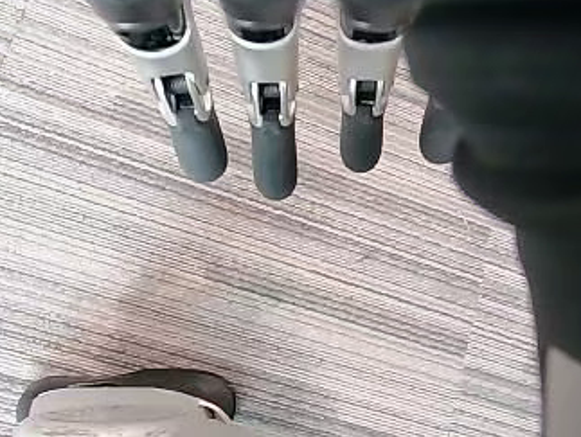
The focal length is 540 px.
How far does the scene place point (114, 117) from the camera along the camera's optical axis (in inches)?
21.36

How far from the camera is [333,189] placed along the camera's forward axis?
22.61 inches

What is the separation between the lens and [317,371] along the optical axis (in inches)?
21.16

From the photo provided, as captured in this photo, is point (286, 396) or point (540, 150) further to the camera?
point (286, 396)

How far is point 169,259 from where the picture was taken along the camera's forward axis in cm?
53.0

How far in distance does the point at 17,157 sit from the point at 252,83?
44.0cm

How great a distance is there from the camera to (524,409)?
0.573m

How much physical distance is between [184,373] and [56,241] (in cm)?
17.0

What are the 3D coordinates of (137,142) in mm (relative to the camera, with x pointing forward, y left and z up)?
(543, 148, 73)

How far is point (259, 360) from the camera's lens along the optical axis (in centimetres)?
52.9

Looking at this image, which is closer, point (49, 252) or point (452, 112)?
point (452, 112)

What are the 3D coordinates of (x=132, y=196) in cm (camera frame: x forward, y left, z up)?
(53.3, 15.2, 2.0)

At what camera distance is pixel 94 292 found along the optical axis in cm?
51.2

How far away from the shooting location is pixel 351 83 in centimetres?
15.4

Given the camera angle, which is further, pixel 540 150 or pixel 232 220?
pixel 232 220

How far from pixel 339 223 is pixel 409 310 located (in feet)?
0.388

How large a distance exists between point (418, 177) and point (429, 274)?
0.107 meters

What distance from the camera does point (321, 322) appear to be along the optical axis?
54.7 cm

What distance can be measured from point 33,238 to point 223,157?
0.404 meters

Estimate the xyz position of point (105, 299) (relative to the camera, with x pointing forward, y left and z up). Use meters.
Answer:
(0.512, 0.173, -0.076)

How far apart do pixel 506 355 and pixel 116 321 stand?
16.10 inches
